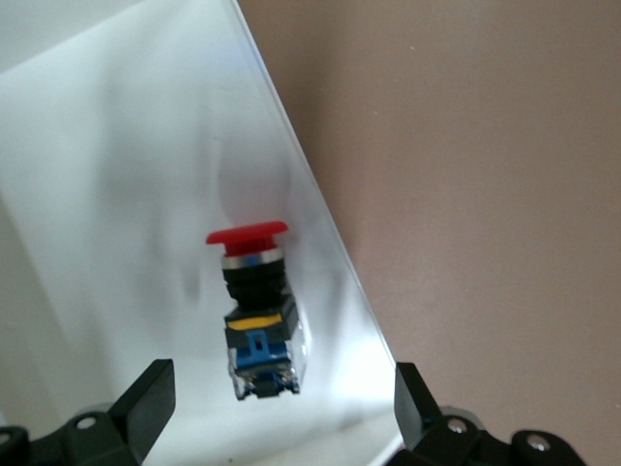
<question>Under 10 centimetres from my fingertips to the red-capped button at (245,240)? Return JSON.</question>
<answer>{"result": true}</answer>
